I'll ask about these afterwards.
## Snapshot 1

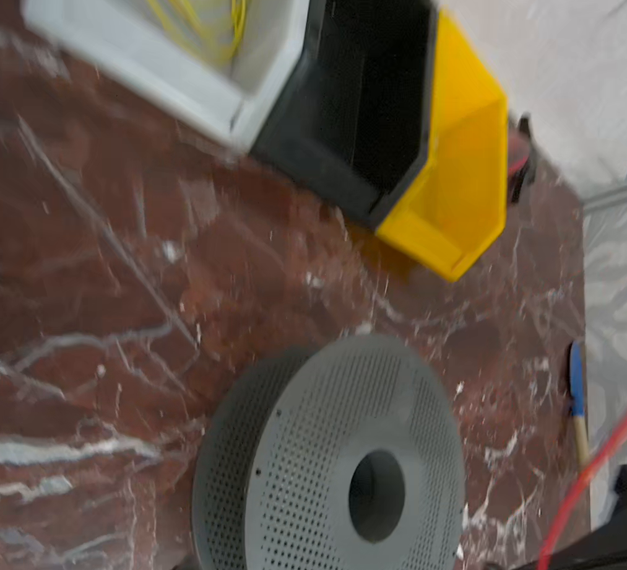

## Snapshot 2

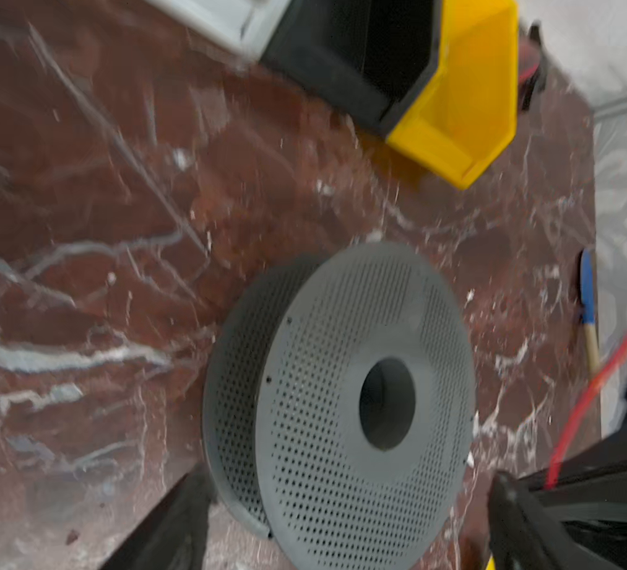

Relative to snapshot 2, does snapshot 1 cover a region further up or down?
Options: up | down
up
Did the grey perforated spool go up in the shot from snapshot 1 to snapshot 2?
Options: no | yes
yes
